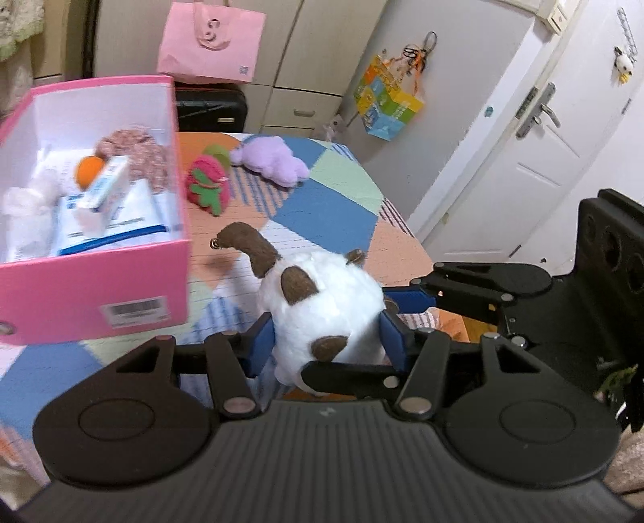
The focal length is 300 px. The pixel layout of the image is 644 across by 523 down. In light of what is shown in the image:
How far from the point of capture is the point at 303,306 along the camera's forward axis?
0.486 feet

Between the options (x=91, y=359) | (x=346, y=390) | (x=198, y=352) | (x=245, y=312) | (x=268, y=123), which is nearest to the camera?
(x=198, y=352)

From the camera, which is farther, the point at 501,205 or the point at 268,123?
the point at 268,123

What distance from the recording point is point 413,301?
0.629ft

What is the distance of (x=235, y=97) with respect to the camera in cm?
86.0

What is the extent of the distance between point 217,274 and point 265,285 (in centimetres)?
13.4

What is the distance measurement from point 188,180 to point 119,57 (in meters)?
0.863

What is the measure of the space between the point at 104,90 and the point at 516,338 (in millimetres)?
468

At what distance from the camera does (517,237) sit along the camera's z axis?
4.479 ft

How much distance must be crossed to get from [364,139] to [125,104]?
40.02 inches

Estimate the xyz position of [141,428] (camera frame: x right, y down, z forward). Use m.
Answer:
(-0.037, 0.036, 0.044)

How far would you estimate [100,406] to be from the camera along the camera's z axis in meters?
0.046

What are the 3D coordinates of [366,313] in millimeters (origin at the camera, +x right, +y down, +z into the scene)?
(22, 33, 152)

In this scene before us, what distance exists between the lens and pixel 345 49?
1057 millimetres

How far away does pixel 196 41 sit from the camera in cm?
70.0

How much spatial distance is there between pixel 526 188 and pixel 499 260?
2.030 ft

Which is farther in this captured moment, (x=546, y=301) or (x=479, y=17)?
(x=479, y=17)

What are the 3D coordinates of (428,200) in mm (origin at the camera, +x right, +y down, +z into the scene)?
(342, -158, 950)

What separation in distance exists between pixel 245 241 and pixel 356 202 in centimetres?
26.2

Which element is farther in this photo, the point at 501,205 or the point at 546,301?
the point at 501,205

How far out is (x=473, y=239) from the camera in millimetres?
1212

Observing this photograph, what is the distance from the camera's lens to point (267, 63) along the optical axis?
3.208ft

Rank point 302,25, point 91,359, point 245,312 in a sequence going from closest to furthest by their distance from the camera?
point 91,359
point 245,312
point 302,25
